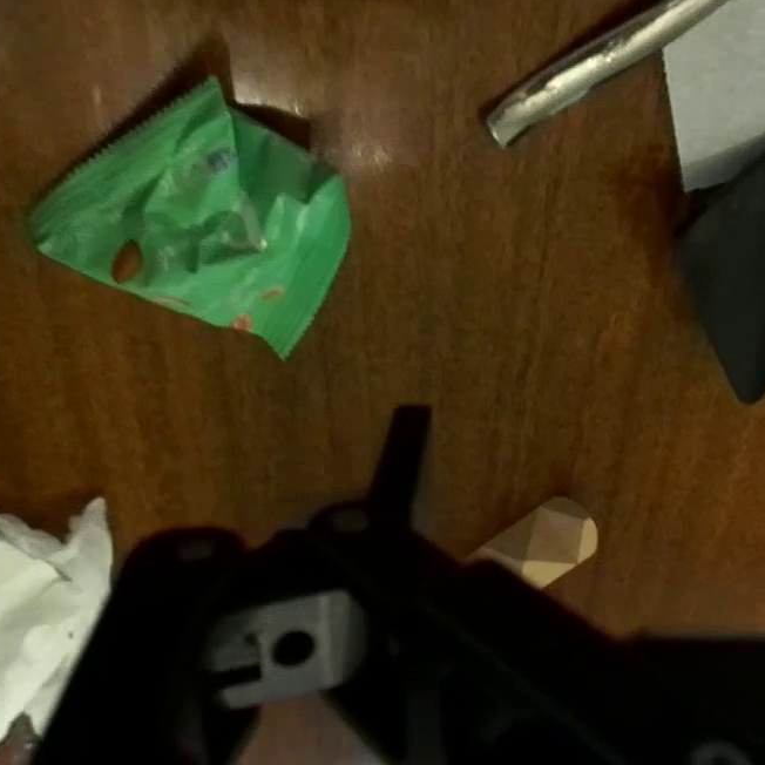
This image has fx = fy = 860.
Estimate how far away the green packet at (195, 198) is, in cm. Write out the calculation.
True size ~ 8.1 cm
Opposite edges: (100, 152), (337, 268)
Apparent size = sqrt((337 - 100)**2 + (268 - 152)**2) = 264 px
Depth = focal length * true size / apparent size = 860 * 8.1 / 264 = 26.4 cm
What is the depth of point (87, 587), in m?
0.35
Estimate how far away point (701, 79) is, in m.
0.32
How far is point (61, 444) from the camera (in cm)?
32.7
